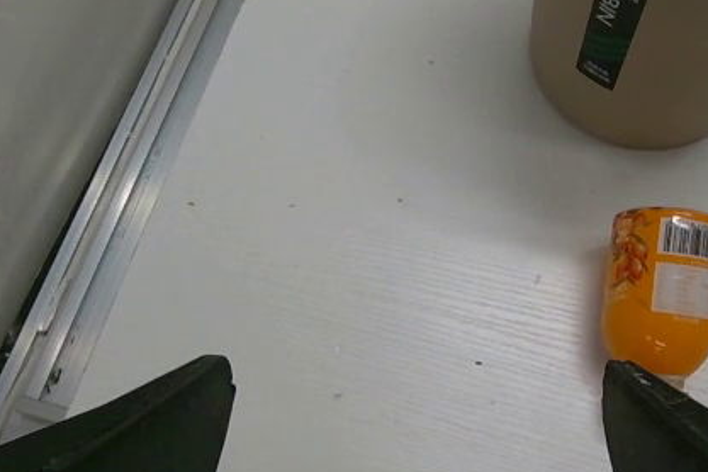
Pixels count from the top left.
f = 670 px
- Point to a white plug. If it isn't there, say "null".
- null
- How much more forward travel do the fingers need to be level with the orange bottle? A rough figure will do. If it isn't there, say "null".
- 14 cm.
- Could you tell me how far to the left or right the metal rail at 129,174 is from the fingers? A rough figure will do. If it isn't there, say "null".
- 21 cm to the left.
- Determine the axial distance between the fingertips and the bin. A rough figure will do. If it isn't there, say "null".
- 22 cm.
